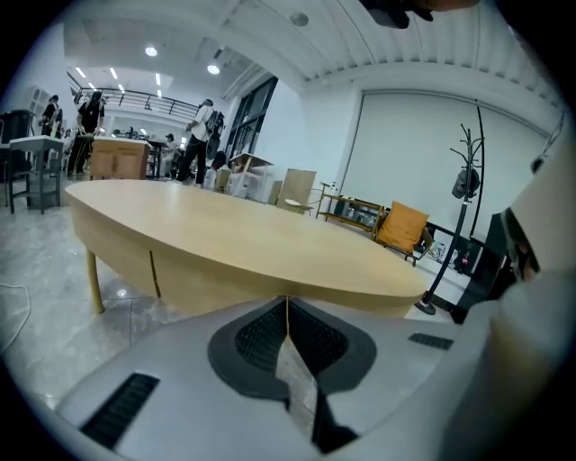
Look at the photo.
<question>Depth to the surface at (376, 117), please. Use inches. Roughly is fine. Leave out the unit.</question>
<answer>58</answer>
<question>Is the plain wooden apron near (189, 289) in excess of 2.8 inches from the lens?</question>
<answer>Yes.</answer>
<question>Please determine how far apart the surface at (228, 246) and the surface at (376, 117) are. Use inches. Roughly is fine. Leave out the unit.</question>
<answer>101</answer>
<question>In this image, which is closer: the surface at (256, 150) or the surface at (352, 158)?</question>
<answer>surface at (352, 158)</answer>
